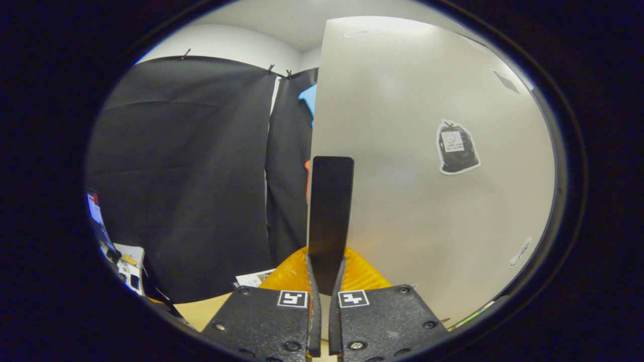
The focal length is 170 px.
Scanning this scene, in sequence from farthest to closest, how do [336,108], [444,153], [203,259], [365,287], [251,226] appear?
[251,226] > [203,259] > [336,108] > [444,153] > [365,287]

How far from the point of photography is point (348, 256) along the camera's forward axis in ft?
0.370

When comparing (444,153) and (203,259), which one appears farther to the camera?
(203,259)

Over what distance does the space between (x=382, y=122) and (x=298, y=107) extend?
950 millimetres

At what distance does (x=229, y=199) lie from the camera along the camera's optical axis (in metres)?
0.777

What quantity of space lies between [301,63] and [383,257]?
165.2cm

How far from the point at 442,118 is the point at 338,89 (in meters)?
0.108

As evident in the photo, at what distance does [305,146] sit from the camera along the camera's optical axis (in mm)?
864

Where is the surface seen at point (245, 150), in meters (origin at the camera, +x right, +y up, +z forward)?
(-0.460, 0.229, 0.849)

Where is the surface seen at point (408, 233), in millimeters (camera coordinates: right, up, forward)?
(71, -45, 115)

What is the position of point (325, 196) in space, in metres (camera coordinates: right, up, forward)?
(0.001, -0.009, 0.112)

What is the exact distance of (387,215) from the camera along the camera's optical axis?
123 mm

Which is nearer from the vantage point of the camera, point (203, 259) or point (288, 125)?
point (203, 259)

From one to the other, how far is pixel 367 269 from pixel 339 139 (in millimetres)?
121

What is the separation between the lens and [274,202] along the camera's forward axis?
0.947 metres

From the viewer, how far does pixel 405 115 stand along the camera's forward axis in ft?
0.377

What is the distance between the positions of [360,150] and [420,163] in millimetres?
53

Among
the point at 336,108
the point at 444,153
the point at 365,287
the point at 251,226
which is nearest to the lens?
the point at 365,287

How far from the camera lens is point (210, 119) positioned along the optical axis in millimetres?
661

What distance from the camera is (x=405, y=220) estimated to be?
11.7cm

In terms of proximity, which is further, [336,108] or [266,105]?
[266,105]

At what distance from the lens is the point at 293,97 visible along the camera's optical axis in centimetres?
93.7

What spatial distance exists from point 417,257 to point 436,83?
18.8cm
